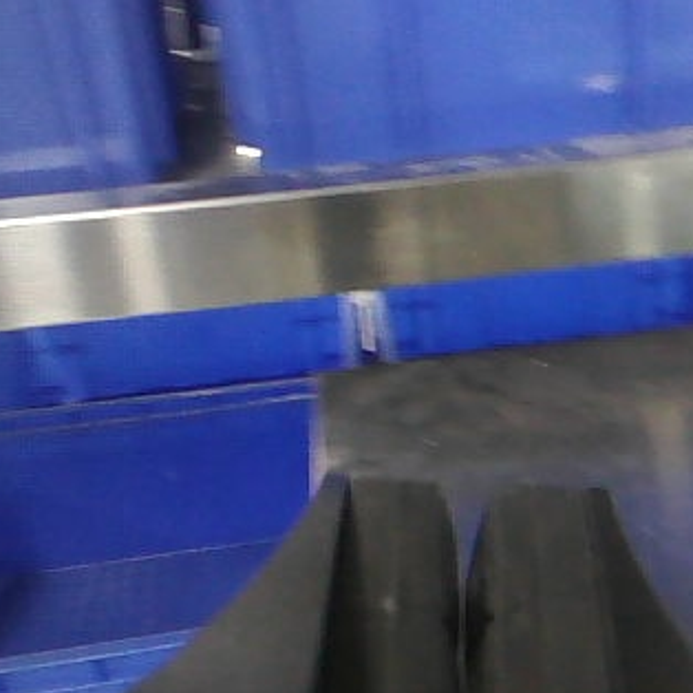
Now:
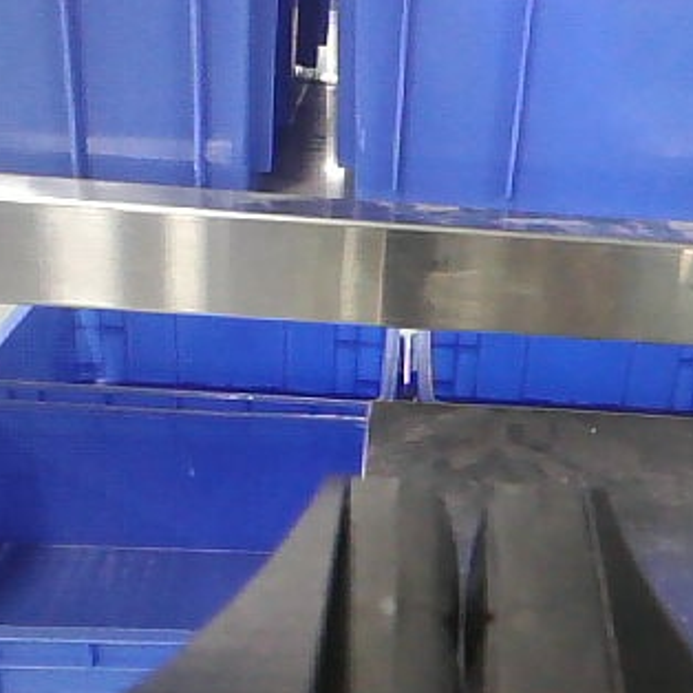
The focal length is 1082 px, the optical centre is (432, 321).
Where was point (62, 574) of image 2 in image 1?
[61, 597]
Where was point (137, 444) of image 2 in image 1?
[110, 456]
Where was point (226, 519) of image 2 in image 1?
[213, 514]
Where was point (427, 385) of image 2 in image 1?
[390, 348]
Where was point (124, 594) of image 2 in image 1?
[125, 605]
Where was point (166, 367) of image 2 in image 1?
[130, 375]
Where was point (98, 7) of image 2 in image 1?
out of view
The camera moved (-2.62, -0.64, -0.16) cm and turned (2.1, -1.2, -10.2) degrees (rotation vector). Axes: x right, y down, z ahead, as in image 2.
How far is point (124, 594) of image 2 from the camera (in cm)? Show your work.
Same point in image 1: (125, 605)
Lens distortion: small
With the camera's turn undone = (125, 605) rotated by (-2.1, 1.2, 10.2) degrees = (97, 588)
Disparity in x = 97 - 124 = -27 px
Pixels from centre = 97 - 432 = -335 px
Depth = (focal length * move right - pixels from centre * move ahead) / disparity = (1082 * (-2.62) - (-335) * (-0.16)) / (-27) = (-2834.84 - 53.6) / (-27) = -2888.44 / (-27) = 107.0 cm
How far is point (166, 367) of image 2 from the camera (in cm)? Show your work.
Same point in image 1: (130, 375)
Lens distortion: small
With the camera's turn undone = (130, 375) rotated by (-2.1, 1.2, 10.2) degrees = (145, 362)
Disparity in x = 145 - 166 = -21 px
Pixels from centre = 145 - 432 = -287 px
Depth = (focal length * move right - pixels from centre * move ahead) / disparity = (1082 * (-2.62) - (-287) * (-0.16)) / (-21) = (-2834.84 - 45.92) / (-21) = -2880.76 / (-21) = 137.2 cm
